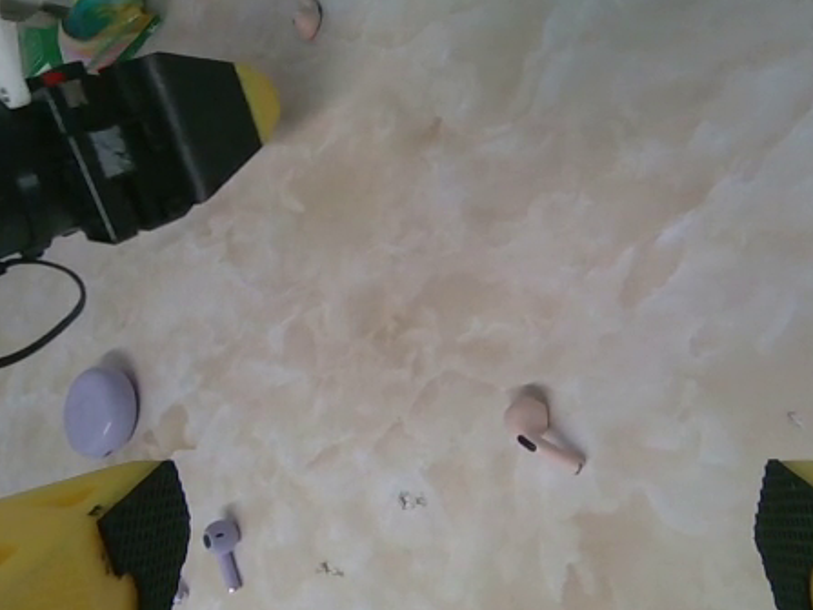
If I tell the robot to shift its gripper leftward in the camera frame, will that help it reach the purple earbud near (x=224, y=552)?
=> yes
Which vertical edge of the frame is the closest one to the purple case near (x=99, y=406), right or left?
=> left
